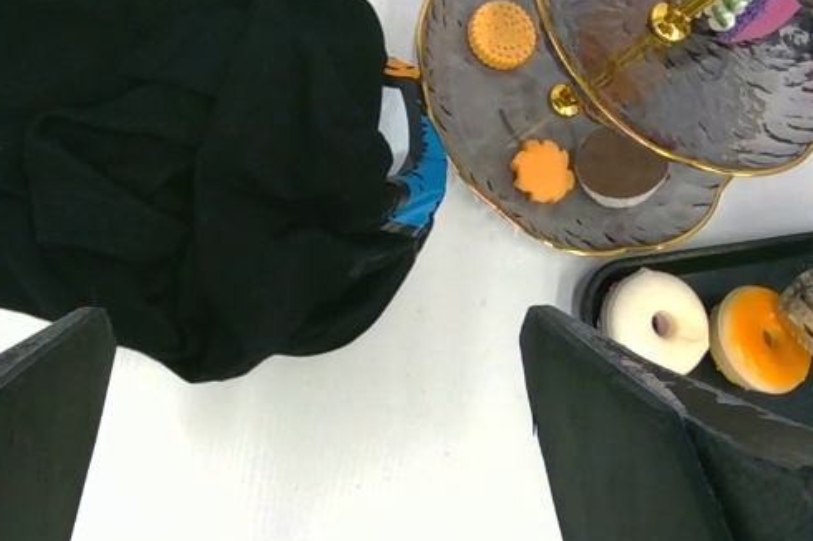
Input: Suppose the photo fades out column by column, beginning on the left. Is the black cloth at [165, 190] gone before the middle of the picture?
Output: Yes
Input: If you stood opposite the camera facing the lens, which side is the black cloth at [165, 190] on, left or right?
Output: Right
